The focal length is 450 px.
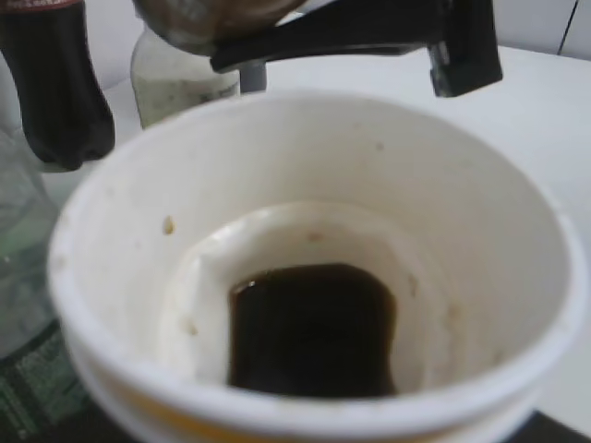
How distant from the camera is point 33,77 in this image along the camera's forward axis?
0.298 m

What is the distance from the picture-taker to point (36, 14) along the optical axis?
27.6cm

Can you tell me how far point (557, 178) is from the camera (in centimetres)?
32.8

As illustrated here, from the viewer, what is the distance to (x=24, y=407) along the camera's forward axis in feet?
0.425

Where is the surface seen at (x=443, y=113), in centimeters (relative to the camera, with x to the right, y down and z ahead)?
(13.3, -8.3, 40.9)

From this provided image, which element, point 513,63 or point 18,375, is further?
point 513,63

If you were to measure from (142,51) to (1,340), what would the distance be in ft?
0.508

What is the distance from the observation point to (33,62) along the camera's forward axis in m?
0.292

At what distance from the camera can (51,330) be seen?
0.136 m

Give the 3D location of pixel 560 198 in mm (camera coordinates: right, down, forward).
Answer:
(178, -5, 308)

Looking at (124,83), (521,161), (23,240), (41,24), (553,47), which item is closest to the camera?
(23,240)

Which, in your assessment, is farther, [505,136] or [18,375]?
[505,136]

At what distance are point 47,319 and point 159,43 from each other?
0.147 m

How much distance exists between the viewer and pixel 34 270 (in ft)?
0.412

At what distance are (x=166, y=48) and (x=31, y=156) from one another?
17.5cm

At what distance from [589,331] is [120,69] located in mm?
465

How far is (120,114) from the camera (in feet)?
1.318

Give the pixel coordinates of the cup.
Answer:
(305, 278)
